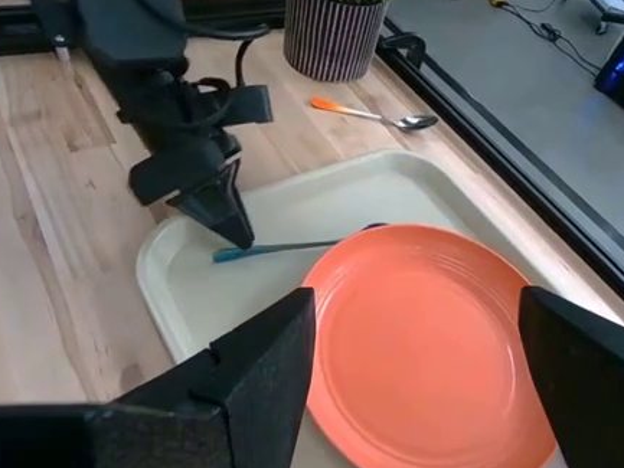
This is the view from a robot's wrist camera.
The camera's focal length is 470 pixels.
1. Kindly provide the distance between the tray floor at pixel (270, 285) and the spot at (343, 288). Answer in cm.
Around 7.1 centimeters.
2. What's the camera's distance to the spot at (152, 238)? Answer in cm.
Roughly 45.0 centimeters.
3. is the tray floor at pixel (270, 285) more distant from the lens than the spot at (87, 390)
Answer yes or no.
yes
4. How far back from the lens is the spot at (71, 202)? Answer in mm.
Maybe 498 millimeters.
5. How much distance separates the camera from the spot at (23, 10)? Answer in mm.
Around 666 millimeters.
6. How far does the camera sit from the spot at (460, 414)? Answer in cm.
Depth: 39.8 centimeters.
